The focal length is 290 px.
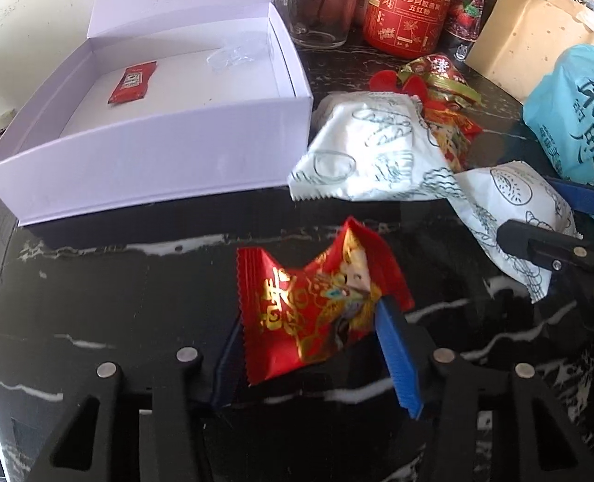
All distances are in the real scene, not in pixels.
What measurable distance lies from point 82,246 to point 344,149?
164mm

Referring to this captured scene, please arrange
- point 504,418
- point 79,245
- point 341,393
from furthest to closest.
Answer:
1. point 79,245
2. point 341,393
3. point 504,418

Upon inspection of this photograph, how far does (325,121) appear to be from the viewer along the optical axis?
0.432 feet

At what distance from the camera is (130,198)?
15.1 centimetres

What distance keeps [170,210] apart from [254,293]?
0.089 m

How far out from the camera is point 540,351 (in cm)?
11.7

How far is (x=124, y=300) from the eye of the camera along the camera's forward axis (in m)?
0.127

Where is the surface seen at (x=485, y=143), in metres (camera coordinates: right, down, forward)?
(0.171, -0.088, 0.209)

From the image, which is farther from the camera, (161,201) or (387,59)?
(387,59)

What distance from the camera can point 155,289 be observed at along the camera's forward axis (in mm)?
132

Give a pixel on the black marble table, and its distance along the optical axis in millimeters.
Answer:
(116, 296), 128 millimeters

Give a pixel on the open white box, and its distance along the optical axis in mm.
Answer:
(153,119), 111 mm

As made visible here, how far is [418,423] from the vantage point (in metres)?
0.104

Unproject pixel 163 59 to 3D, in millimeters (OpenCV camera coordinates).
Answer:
(-158, -202, 252)

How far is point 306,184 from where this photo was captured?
0.146 m

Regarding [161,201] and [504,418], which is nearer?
[504,418]

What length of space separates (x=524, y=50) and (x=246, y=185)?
1.326 feet

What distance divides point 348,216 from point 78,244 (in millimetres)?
168

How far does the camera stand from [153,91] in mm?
217
